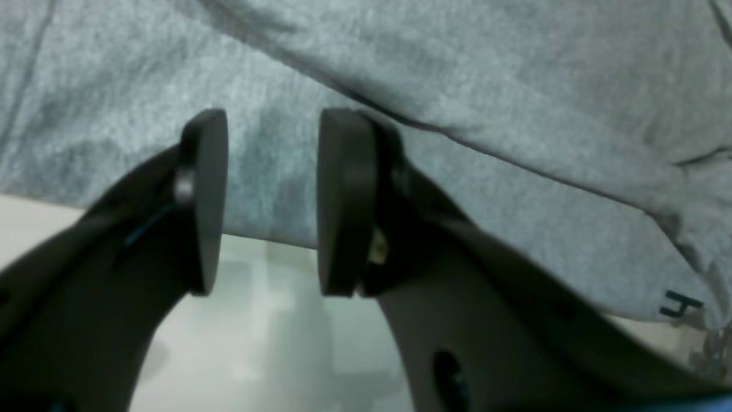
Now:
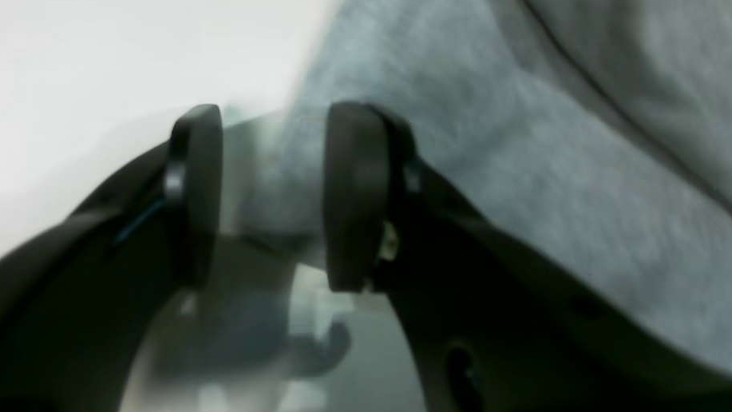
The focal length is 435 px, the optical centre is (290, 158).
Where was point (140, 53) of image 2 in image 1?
out of view
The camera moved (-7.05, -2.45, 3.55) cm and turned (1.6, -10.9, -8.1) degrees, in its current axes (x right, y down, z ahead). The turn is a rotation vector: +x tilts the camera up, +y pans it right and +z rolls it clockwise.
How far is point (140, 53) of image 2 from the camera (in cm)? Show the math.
Same point in image 1: out of view, so can't triangulate
Estimated depth ≈ 11.7 cm
